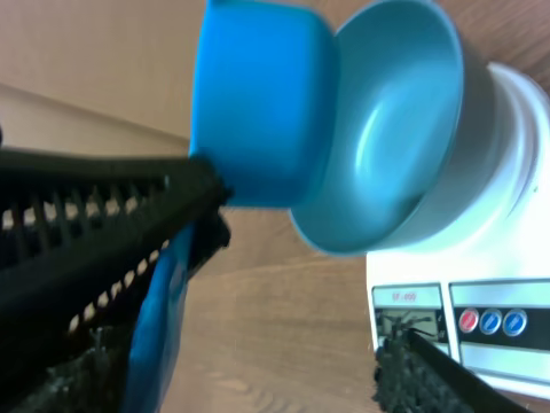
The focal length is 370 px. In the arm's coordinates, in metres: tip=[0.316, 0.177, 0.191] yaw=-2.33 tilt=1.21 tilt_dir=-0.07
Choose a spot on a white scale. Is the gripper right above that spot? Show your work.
White scale: pixel (490, 279)
Spot straight below the gripper: (268, 341)
Gap right in the image ≈ -0.039 m (measured parallel to the ground, though from here the point appears right of the landing spot)
Gap up in the image ≈ 0.040 m
Image right, in the arm's axes = (cos(yaw), sin(yaw)) = (cos(-2.33), sin(-2.33)) = (-0.688, -0.725)
Image up, in the arm's axes = (-sin(yaw), cos(yaw)) = (0.725, -0.688)
Move = gap right * image right + gap up * image up = -0.039 * (-0.688, -0.725) + 0.040 * (0.725, -0.688) = (0.056, 0.001) m
Goal = tip + move = (0.316, 0.177) + (0.056, 0.001) = (0.372, 0.178) m
Length of the move = sqrt(0.056^2 + 0.001^2) = 0.056 m
Lined up (within 0.02 m)? 0.056 >= 0.02, so no
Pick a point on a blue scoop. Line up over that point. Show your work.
Blue scoop: pixel (266, 80)
Spot straight below the gripper: (268, 341)
Gap right in the image ≈ 0.010 m
Gap up in the image ≈ 0.072 m
Image right, in the arm's axes = (cos(yaw), sin(yaw)) = (cos(-2.33), sin(-2.33)) = (-0.688, -0.725)
Image up, in the arm's axes = (-sin(yaw), cos(yaw)) = (0.725, -0.688)
Move = gap right * image right + gap up * image up = 0.010 * (-0.688, -0.725) + 0.072 * (0.725, -0.688) = (0.045, -0.057) m
Goal = tip + move = (0.316, 0.177) + (0.045, -0.057) = (0.361, 0.120) m
Length of the move = sqrt(0.045^2 + (-0.057)^2) = 0.073 m
Lined up to begin with (within 0.02 m)? 0.073 >= 0.02, so no
